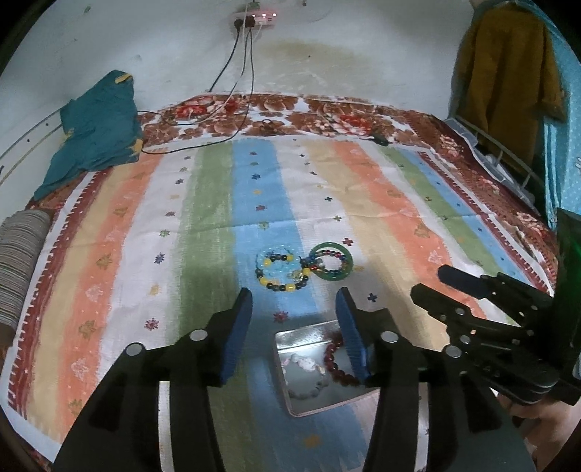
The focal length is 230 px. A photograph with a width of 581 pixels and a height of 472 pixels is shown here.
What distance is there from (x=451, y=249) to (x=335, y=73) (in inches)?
34.72

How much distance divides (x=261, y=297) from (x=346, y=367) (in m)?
0.15

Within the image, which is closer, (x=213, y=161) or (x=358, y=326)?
(x=358, y=326)

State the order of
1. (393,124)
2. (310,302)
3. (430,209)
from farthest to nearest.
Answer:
(393,124), (430,209), (310,302)

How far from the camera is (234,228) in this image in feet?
1.31

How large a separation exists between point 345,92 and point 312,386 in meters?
1.11

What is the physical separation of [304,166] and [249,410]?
1.771 ft

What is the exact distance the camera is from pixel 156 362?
0.06m

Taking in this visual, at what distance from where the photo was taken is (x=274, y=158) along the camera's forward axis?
0.59 meters

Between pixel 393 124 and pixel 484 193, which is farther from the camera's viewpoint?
pixel 393 124

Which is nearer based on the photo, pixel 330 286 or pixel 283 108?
pixel 330 286

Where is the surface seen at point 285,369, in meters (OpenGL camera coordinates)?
(-0.007, -0.162, -0.239)

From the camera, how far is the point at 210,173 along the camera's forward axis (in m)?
0.52

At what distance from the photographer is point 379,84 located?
2.829 ft

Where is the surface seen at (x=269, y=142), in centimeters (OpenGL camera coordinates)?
(-6.6, 29.2, -66.0)

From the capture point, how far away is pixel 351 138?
2.479 ft

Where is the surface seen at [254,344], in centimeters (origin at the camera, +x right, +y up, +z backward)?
(-4.5, -13.7, -26.0)

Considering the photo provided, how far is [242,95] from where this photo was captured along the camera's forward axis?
32.31 inches

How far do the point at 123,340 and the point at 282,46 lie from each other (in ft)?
3.52

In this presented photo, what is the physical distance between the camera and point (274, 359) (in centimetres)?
24.6

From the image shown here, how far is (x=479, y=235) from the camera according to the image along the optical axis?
463mm

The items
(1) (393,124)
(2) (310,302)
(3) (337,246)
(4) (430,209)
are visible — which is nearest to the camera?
(2) (310,302)

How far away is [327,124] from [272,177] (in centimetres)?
43.7
